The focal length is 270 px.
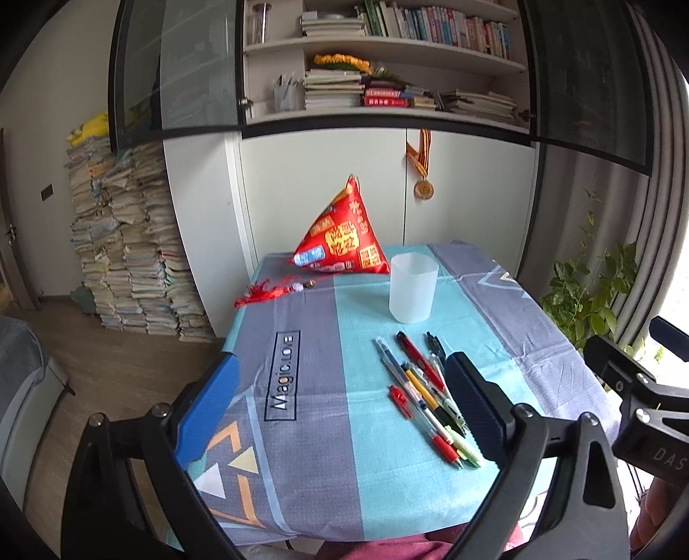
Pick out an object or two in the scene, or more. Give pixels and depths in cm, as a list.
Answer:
- blue tablecloth [310, 353]: 37.1 cm
- red tassel [267, 293]: 49.3 cm
- red pyramid-shaped cushion [340, 237]: 49.7 cm
- frosted plastic cup [412, 287]: 38.5 cm

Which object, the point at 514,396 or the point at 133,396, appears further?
the point at 133,396

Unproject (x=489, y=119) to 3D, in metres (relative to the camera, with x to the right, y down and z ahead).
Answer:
(0.496, -0.556, 0.686)

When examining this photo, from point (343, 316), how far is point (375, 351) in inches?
3.76

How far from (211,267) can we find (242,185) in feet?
1.015

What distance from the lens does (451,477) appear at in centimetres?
20.1

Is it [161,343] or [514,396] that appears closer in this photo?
[514,396]

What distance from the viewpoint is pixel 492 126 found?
0.696 m

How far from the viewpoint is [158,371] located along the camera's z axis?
940 mm

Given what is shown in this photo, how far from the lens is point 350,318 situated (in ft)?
1.436

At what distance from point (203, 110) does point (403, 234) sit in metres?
0.785

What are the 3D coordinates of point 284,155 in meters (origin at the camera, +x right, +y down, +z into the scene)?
(-0.190, -0.386, 0.733)

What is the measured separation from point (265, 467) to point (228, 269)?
75.6cm

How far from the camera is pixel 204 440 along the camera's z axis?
0.071 m

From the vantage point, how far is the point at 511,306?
1.436 ft

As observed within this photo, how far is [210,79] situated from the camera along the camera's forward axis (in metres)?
0.549

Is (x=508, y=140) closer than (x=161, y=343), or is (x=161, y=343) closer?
(x=508, y=140)

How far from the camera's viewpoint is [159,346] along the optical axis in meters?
1.069
